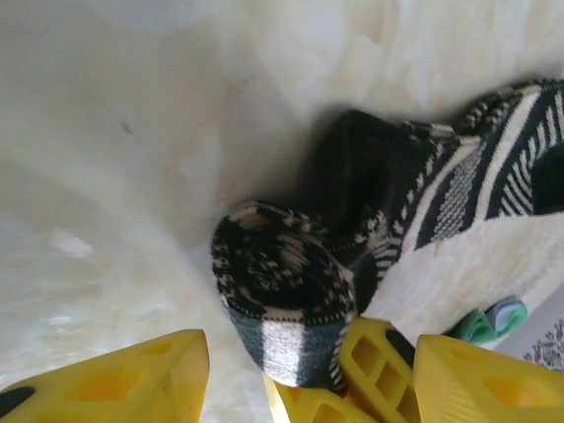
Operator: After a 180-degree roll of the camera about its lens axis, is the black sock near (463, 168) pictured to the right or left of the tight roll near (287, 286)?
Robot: left
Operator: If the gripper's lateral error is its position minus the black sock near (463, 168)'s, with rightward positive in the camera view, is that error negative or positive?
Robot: negative
